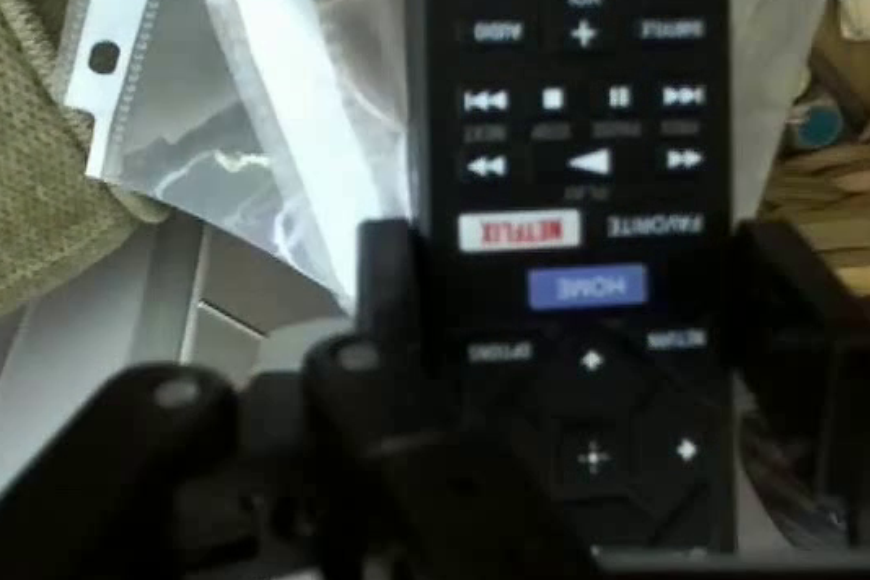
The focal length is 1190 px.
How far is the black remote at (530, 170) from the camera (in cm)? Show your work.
True size ~ 4.2 cm
Edge pixels: (412, 172), (726, 169)
Size in pixels = sqrt((726 - 412)**2 + (172 - 169)**2) = 314 px
Depth = focal length * true size / size in pixels = 1190 * 4.2 / 314 = 15.9 cm
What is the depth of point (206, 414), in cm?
11.3
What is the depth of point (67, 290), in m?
0.493
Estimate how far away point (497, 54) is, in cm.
15.4
